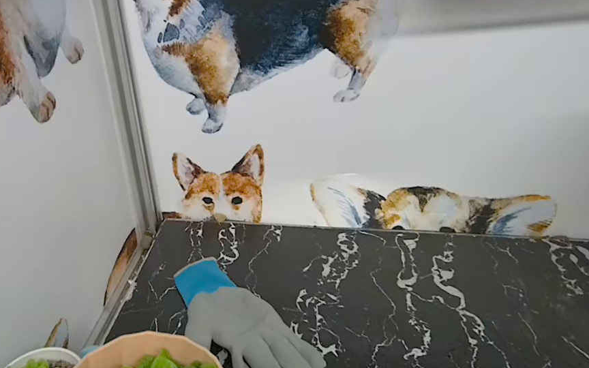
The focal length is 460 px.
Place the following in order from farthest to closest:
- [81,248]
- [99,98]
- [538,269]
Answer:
[538,269], [99,98], [81,248]

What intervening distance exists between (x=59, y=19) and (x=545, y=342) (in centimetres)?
59.7

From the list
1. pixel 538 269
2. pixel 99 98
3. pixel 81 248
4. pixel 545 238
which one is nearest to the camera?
pixel 81 248

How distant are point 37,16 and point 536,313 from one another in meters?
0.60

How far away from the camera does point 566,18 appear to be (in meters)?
0.60

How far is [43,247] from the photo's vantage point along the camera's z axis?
0.46 meters

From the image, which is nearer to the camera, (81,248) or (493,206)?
(81,248)

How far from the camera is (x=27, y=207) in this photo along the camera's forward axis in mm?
433

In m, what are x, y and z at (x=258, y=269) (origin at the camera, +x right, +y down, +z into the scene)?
(-0.052, 0.104, 0.617)

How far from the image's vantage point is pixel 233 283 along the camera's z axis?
57.4 cm

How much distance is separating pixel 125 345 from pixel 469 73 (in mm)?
499

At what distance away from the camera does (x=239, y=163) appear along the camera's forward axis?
69.9cm

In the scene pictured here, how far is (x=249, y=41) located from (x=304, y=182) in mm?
211

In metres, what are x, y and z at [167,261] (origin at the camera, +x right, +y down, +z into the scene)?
(-0.179, 0.102, 0.628)

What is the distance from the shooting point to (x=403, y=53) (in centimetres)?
62.2

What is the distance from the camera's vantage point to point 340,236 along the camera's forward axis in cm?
67.8

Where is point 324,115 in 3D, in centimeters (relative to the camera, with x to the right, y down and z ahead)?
(3.2, -8.9, 66.2)

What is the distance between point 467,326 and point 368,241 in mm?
153

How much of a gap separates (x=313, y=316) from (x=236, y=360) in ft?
0.38

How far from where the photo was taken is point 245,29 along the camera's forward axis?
60.8 centimetres

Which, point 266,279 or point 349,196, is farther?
point 349,196

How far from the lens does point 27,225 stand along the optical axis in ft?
1.42

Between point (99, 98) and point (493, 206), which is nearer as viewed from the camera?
point (99, 98)
